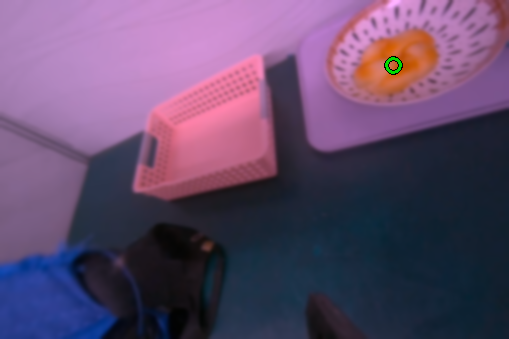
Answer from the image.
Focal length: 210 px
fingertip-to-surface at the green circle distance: 38.2 cm.
